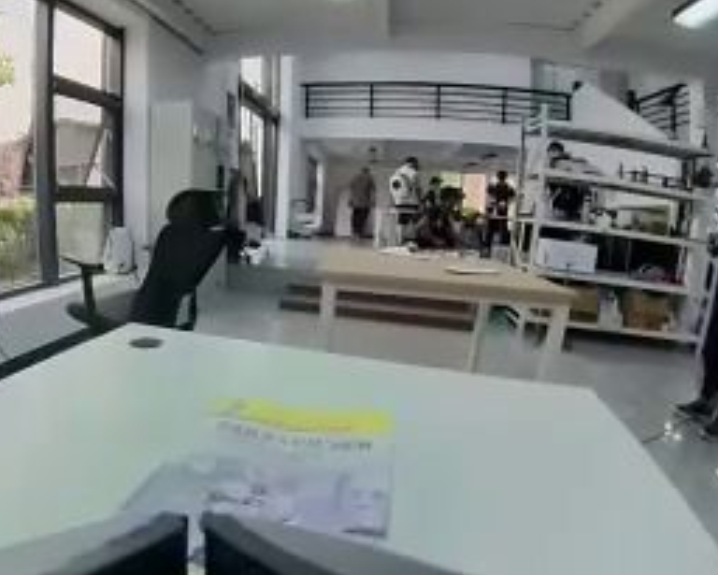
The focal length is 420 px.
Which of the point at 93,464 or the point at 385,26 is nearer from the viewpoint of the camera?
the point at 93,464

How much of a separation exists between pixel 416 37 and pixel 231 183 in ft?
8.06

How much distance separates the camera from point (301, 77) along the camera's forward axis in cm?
537.9

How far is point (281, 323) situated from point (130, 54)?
2687 millimetres

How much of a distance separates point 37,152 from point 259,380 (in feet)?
9.15

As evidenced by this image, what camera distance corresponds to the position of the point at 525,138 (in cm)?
419.5

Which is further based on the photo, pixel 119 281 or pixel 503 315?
pixel 503 315

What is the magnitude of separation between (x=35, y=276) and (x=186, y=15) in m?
2.90

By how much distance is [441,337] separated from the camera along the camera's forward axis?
3.67 meters

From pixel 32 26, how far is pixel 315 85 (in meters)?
3.78

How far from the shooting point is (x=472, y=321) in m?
4.04

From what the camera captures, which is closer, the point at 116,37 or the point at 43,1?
the point at 43,1

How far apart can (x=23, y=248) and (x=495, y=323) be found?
4047 mm

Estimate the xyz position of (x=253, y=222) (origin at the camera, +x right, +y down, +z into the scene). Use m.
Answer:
(-1.297, -0.834, 5.273)

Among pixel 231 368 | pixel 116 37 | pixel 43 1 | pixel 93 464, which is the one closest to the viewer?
pixel 93 464

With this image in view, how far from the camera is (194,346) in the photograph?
2.112ft

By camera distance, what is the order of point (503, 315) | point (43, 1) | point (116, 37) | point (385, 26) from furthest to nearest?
point (503, 315), point (385, 26), point (116, 37), point (43, 1)

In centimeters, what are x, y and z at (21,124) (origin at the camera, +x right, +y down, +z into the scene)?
(-212.1, -114.9, 208.8)

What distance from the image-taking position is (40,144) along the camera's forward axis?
2218 millimetres

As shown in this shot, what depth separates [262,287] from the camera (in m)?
4.55

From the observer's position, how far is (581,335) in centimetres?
422.5

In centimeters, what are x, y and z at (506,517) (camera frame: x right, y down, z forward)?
(13.9, 19.4, 35.9)

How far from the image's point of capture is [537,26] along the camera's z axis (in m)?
3.98
